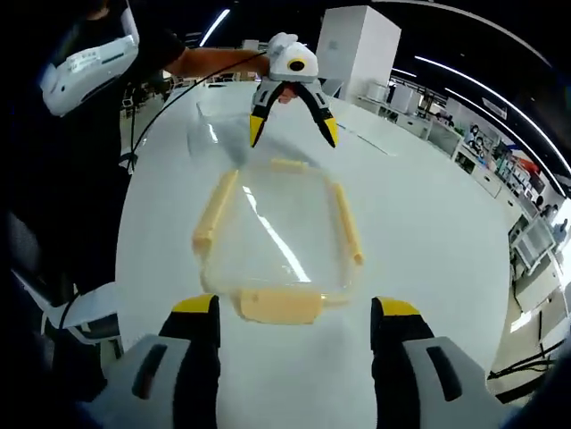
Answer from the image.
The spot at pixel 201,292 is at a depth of 0.138 meters.
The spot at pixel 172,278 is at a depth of 0.139 meters.
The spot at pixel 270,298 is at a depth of 0.147 meters.
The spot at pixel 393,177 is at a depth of 0.353 meters.
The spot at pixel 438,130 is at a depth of 1.559 meters.
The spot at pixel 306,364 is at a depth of 0.111 meters.
